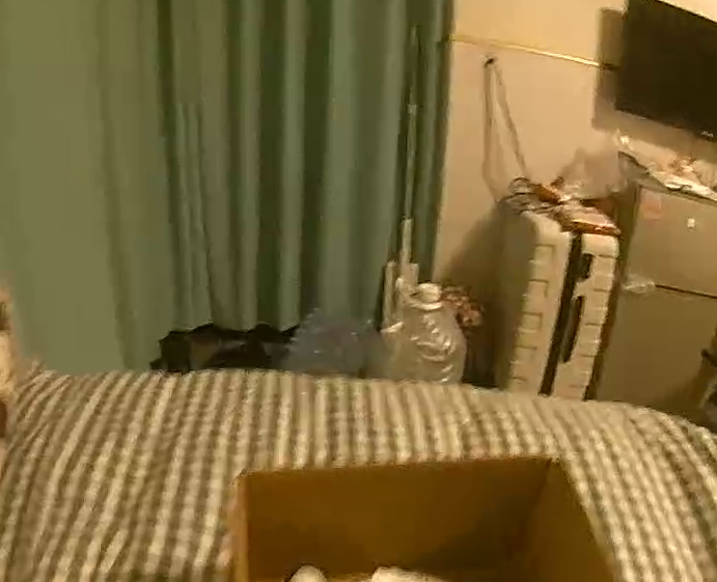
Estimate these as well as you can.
Looking through the camera, pixel x=432, y=16 is about 6.7 ft away.
Pixel x=664, y=299 is at a depth of 6.1 ft.
Looking through the camera, the bed stand green curtains at x=127, y=66 are about 5.5 ft away.
Going straight from the bed stand green curtains at x=127, y=66 to pixel x=115, y=550 covers 5.2 ft.
The distance between the camera and pixel x=184, y=562 comes out to 1.4 ft.
